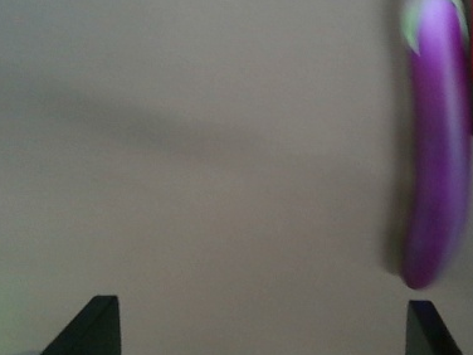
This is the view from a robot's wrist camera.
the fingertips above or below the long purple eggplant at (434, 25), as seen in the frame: Below
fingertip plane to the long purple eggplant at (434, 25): 0.146 meters
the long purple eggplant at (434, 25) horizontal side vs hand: Right
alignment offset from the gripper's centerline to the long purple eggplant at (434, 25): Right 0.096 meters, up 0.122 meters
